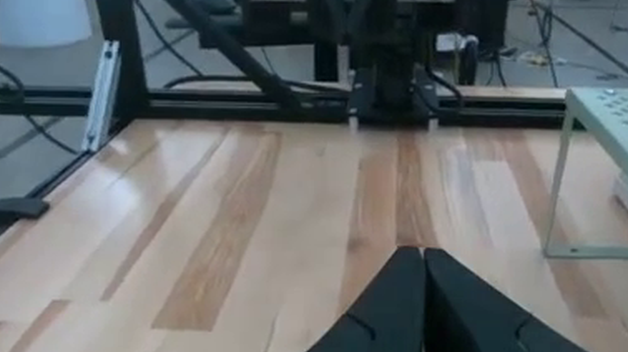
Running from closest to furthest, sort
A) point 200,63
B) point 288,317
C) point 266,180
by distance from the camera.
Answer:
1. point 288,317
2. point 266,180
3. point 200,63

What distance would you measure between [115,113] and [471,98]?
48.7cm

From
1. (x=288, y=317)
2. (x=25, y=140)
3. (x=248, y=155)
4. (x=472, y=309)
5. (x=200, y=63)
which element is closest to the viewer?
(x=472, y=309)

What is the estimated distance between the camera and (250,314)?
41.1cm

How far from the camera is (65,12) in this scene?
3.799m

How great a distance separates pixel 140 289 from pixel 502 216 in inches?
12.98

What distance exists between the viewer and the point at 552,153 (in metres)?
0.633

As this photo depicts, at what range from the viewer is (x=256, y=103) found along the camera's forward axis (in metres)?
0.771

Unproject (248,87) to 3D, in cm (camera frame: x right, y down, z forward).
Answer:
(-9.8, -13.5, 84.6)

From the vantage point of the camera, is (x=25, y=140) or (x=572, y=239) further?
(x=25, y=140)

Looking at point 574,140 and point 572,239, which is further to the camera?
point 574,140

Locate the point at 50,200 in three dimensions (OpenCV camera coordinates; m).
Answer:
(-0.264, 0.025, 0.578)

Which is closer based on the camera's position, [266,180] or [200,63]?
[266,180]

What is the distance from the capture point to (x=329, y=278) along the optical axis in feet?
1.460

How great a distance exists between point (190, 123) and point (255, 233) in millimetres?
293

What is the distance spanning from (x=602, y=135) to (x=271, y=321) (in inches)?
10.25

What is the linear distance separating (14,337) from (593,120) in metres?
0.423

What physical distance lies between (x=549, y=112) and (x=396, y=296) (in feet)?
2.311

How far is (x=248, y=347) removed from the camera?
37.9 cm

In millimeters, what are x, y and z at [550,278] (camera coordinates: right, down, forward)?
(194, 84, 426)

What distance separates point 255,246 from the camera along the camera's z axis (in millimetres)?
490

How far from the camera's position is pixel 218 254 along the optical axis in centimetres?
48.1

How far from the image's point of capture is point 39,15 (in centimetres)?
377.9
